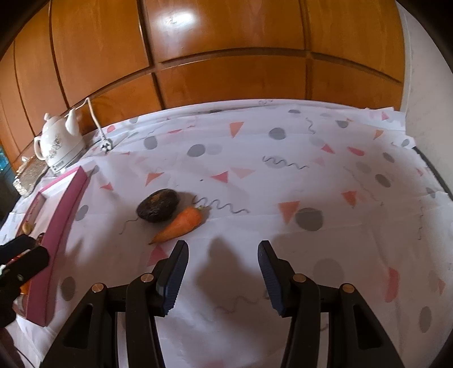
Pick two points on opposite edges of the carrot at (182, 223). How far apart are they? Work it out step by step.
True size ≈ 5.3 cm
Edges: (159, 243), (201, 209)
Apparent size = √((201 − 159)² + (243 − 209)²) = 54 px
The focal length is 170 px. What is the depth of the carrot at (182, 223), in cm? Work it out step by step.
Depth = focal length × true size / apparent size = 170 × 5.3 / 54 = 16.7 cm
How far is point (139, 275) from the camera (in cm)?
13.4
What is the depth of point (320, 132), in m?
0.25
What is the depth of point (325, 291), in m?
0.07
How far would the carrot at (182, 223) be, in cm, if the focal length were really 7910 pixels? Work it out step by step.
Depth = focal length × true size / apparent size = 7910 × 5.3 / 54 = 776.4 cm
